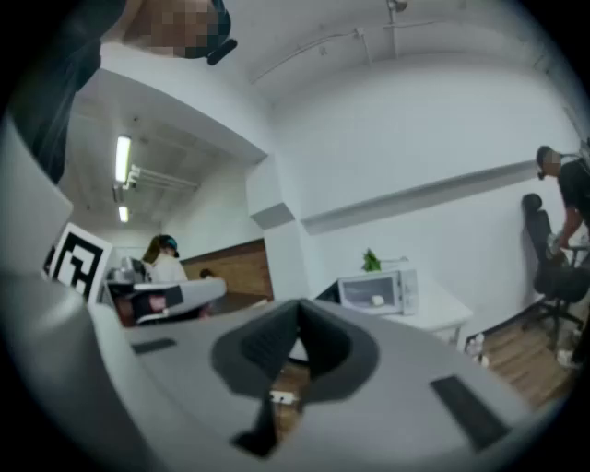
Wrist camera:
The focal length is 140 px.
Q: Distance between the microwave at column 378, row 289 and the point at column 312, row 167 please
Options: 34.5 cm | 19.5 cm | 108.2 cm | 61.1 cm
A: 108.2 cm
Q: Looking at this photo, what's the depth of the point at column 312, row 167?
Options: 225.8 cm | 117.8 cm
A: 117.8 cm
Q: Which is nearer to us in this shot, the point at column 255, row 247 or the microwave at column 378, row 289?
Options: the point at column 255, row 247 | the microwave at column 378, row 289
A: the microwave at column 378, row 289
